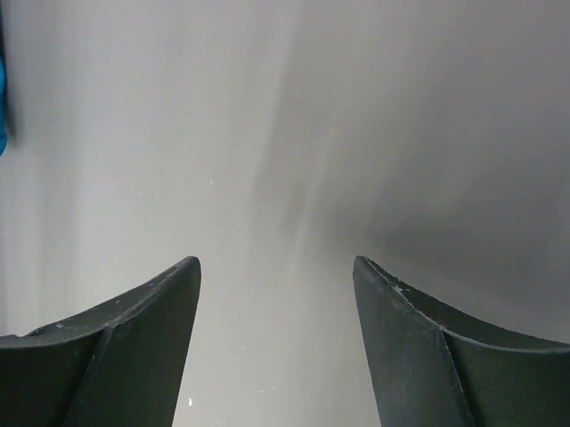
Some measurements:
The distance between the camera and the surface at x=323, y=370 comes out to 18cm.
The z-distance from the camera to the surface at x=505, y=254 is 13cm.
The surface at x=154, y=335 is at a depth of 9cm.
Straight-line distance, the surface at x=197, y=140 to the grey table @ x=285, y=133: 6cm.
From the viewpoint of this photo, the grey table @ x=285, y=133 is 17cm away.
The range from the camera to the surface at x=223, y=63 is 19cm.
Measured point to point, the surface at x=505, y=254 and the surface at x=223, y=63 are 16cm apart.
